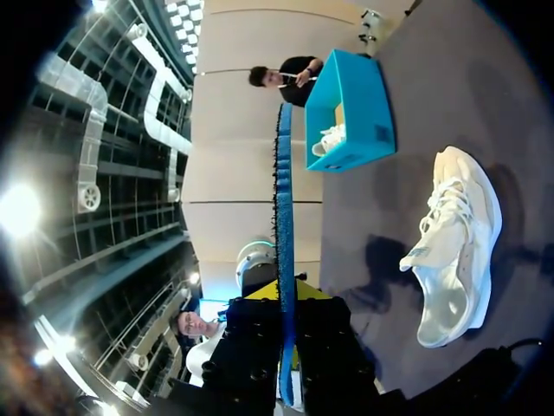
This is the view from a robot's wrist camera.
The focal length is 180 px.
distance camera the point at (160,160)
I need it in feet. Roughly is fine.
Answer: approximately 17 feet
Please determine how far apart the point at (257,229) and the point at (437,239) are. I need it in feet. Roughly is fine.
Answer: approximately 6 feet
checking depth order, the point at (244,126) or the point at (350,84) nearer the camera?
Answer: the point at (350,84)
